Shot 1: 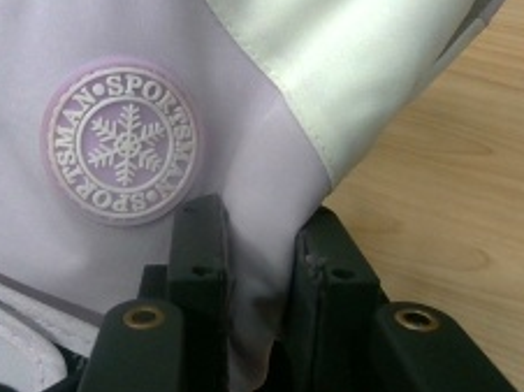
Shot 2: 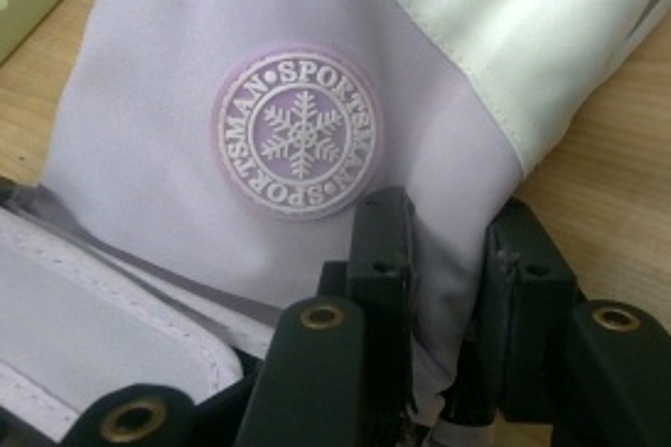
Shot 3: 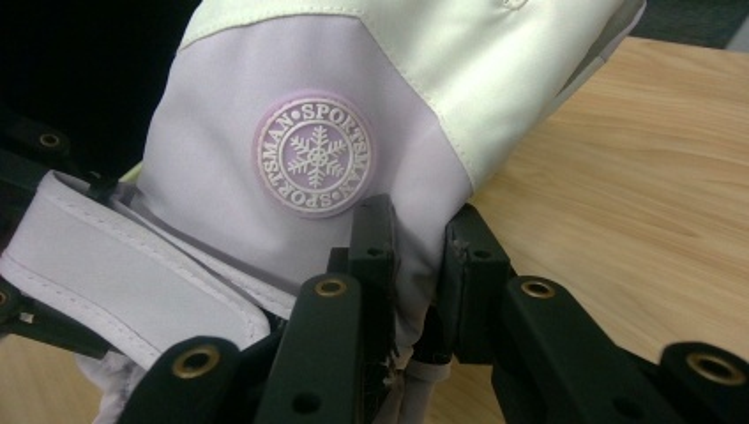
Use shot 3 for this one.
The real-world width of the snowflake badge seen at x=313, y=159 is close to 1 inch.
